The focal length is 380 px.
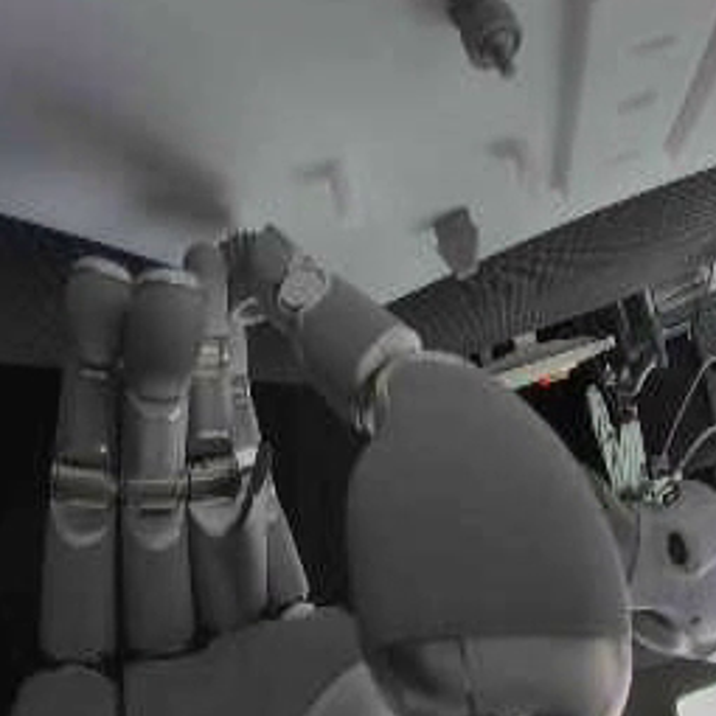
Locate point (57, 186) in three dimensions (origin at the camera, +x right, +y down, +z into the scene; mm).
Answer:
(-86, -43, 84)

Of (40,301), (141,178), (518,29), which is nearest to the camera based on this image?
(518,29)

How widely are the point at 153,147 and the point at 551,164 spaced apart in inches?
6.31

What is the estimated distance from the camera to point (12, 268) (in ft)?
0.34

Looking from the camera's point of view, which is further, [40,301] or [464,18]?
[40,301]

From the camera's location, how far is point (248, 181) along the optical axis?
118 millimetres

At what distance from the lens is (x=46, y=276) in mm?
117

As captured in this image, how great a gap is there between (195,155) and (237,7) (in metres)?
0.04

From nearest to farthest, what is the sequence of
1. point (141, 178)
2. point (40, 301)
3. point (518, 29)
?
point (518, 29) < point (141, 178) < point (40, 301)

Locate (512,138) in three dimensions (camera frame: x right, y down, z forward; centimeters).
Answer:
(6.1, -6.8, 13.3)

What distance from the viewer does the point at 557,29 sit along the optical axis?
88 millimetres

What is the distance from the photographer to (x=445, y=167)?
142 millimetres

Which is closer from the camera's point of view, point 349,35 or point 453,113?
point 349,35

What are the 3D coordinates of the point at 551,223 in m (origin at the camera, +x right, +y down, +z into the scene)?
(0.121, -0.068, 0.216)

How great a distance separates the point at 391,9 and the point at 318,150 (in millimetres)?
46

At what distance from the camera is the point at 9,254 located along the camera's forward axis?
0.10m

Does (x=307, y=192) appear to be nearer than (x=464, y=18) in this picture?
No

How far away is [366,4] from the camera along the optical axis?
2.93 inches

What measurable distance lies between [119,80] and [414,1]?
2.78 inches

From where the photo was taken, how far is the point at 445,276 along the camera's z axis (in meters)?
0.27

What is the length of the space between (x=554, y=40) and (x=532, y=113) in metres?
0.03

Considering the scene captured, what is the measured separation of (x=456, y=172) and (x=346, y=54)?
7.4 centimetres

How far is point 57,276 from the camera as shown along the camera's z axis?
122mm
